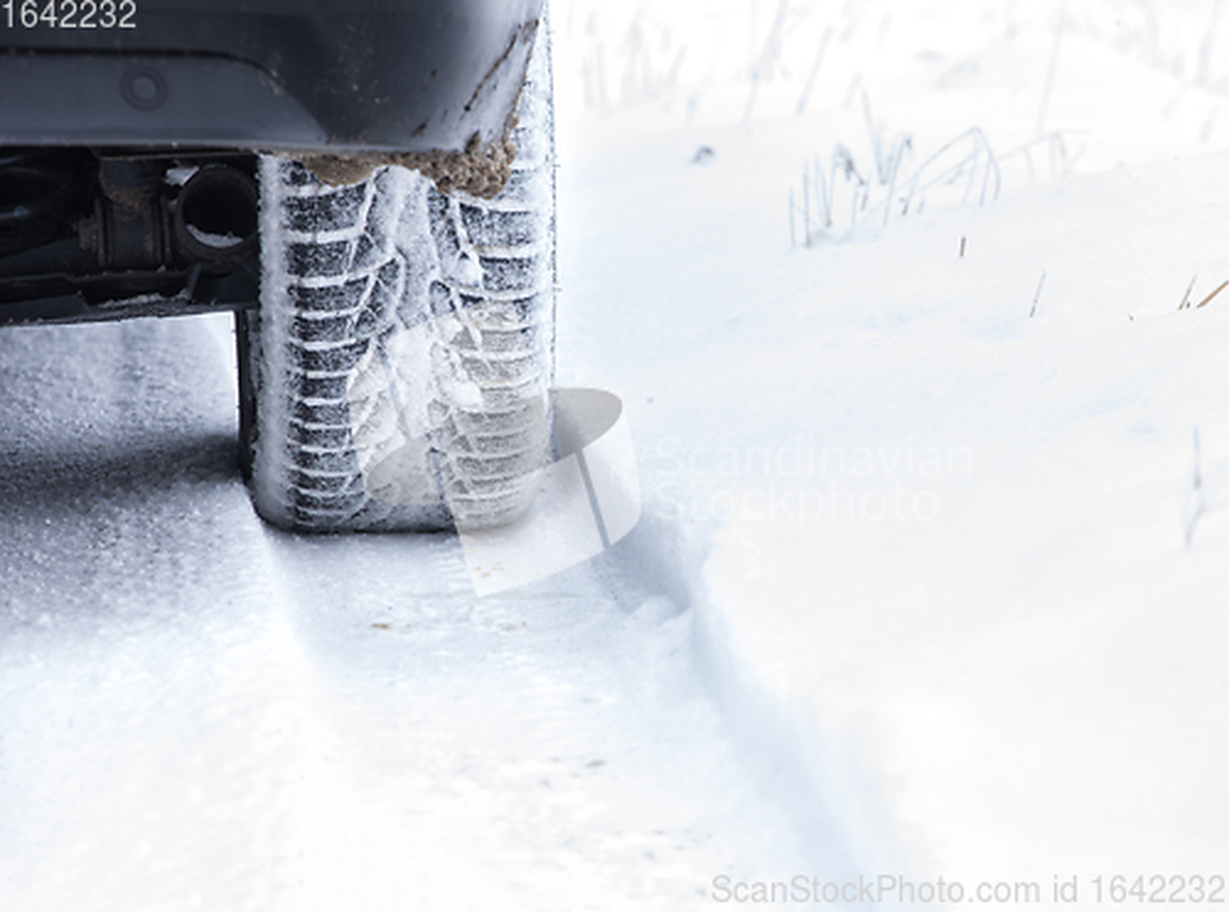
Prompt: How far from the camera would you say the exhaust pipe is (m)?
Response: Looks like 1.22m.

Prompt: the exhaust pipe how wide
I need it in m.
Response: About 0.07m across.

